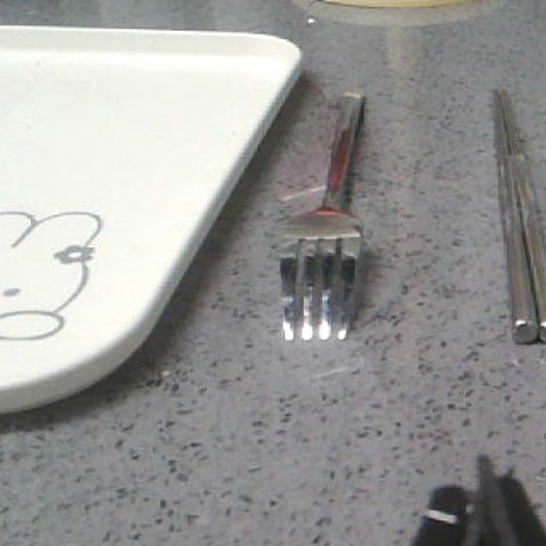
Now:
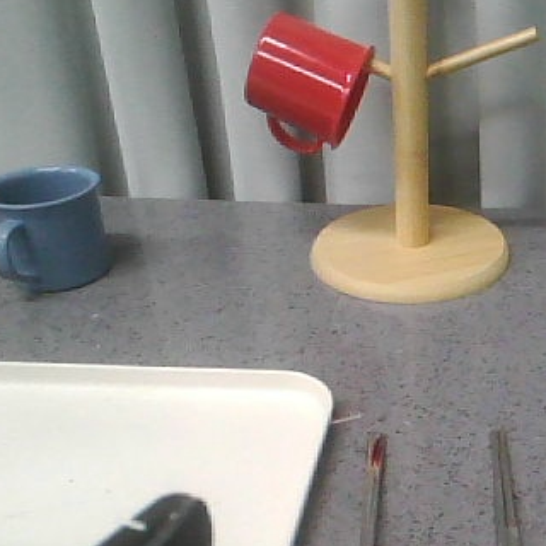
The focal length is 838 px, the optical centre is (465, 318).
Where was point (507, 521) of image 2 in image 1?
[512, 151]
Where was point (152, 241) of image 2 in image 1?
out of view
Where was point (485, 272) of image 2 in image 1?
out of view
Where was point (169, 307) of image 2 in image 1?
[117, 7]
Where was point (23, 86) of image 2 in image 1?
out of view
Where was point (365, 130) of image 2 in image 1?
out of view
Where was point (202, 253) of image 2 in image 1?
out of view
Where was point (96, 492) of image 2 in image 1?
[14, 128]
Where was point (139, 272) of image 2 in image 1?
out of view
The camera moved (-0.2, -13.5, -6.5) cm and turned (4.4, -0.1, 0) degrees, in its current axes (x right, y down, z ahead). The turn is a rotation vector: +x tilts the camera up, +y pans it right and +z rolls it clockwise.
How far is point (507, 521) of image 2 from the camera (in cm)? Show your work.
In image 1: (512, 151)
Lens distortion: small
Corrected for the turn = (512, 151) rotated by (-4.4, 0.1, 0) degrees = (513, 217)
Disparity in y = 217 − 521 = -304 px
Pixels from centre = 217 − 318 = -101 px
Depth = (focal length × move down − pixels from centre × move ahead) ÷ disparity = (838 × (-13.5) − (-101) × (-6.5)) ÷ (-304) = (-11313 − 656.5) ÷ (-304) = -11969.5 ÷ (-304) = 39.4 cm
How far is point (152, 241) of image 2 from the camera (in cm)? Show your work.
In image 1: out of view, so can't triangulate
Depth by eye ≈ 65.5 cm
